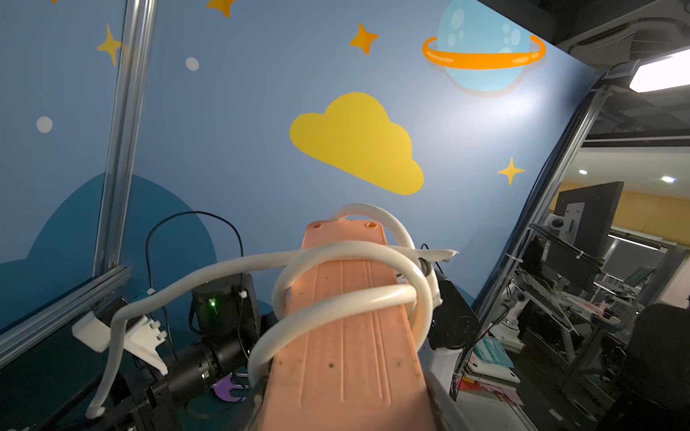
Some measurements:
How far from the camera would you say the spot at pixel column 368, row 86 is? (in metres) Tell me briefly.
From the lens, the spot at pixel column 368, row 86 is about 0.615m away.
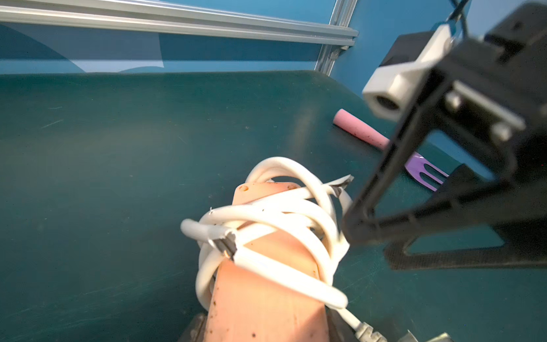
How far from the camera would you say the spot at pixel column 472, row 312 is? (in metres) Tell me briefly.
From the lens, the spot at pixel column 472, row 312 is about 0.184m away.
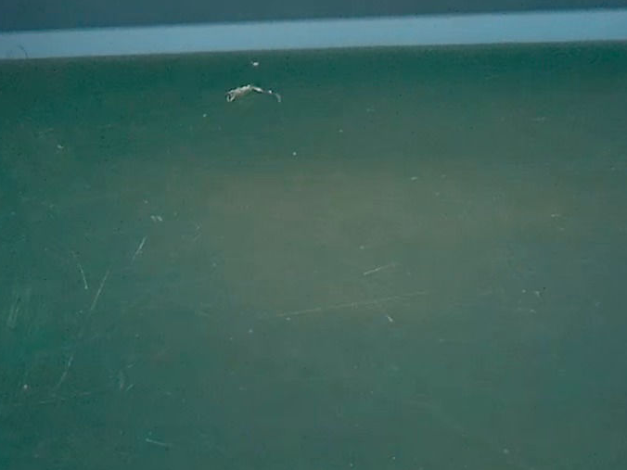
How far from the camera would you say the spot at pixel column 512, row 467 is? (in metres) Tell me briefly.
From the lens, the spot at pixel column 512, row 467 is about 0.205m away.
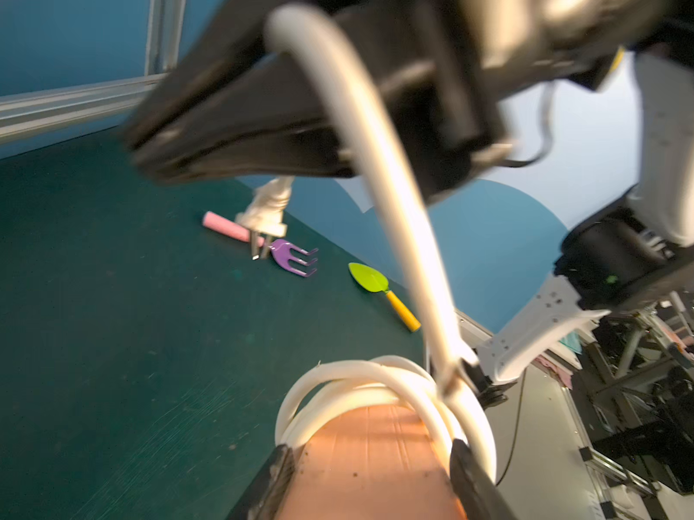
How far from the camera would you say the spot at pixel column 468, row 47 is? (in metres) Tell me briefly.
From the lens, the spot at pixel column 468, row 47 is about 0.066m away.
